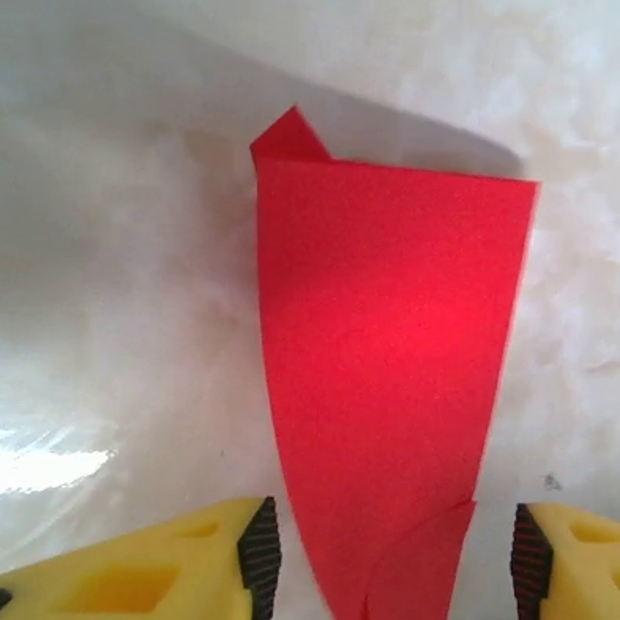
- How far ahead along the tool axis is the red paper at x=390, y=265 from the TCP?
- 0.067 metres.
